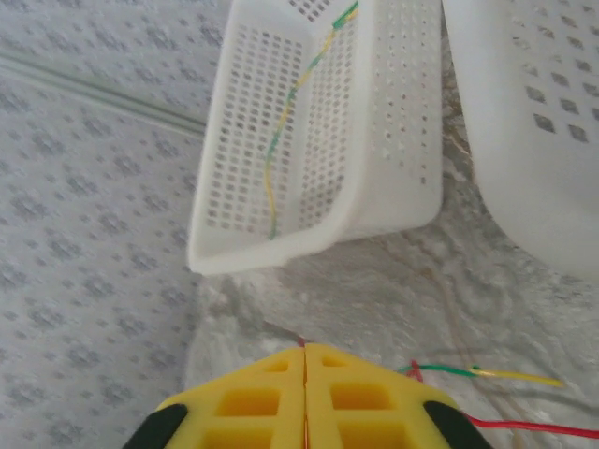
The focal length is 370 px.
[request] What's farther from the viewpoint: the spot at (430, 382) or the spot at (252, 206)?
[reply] the spot at (252, 206)
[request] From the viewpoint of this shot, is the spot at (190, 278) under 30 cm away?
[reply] no
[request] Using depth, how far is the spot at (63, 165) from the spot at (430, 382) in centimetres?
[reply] 67.9 cm
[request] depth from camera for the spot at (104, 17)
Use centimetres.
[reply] 51.6 cm
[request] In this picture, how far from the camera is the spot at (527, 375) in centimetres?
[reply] 17.3 cm
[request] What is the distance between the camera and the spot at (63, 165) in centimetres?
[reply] 63.7 cm
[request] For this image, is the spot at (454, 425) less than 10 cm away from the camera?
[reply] yes
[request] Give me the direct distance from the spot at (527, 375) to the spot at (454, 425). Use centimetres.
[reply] 15.0 cm
